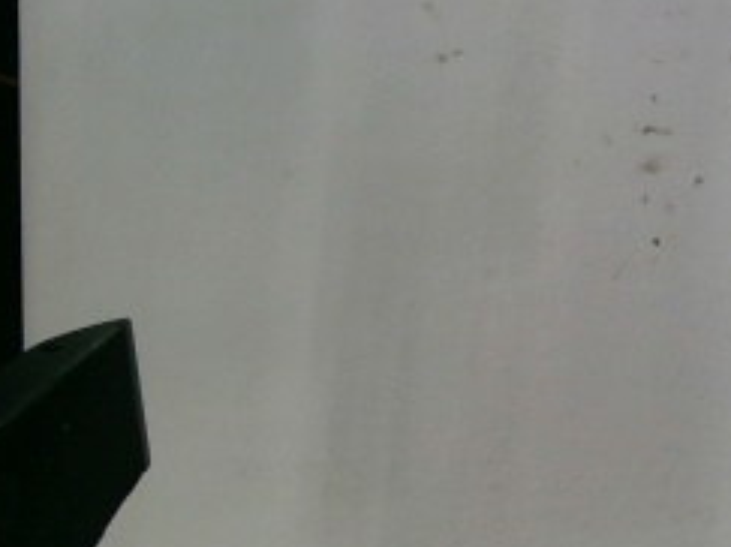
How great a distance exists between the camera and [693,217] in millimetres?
189

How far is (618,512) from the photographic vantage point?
0.636ft

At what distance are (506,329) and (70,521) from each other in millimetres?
139

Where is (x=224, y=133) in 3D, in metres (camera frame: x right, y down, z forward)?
(-0.040, -0.040, 0.192)

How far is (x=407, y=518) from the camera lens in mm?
196

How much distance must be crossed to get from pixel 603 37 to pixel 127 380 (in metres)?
0.162

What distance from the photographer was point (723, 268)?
189mm

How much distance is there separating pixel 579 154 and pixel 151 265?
129 mm

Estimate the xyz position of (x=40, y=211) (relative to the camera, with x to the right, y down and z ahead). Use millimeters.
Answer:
(-94, -18, 195)

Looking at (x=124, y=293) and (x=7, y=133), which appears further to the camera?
(x=7, y=133)

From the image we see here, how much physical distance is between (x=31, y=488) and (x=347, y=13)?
15.6 centimetres

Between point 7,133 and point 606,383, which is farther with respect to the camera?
point 7,133

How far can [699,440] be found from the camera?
0.630 feet

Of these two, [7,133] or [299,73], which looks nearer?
[299,73]

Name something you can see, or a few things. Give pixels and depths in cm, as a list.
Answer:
- stained white sheet (443,317): 19.2 cm

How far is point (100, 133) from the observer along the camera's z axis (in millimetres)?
193

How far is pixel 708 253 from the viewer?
189 mm

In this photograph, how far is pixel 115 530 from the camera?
0.651ft
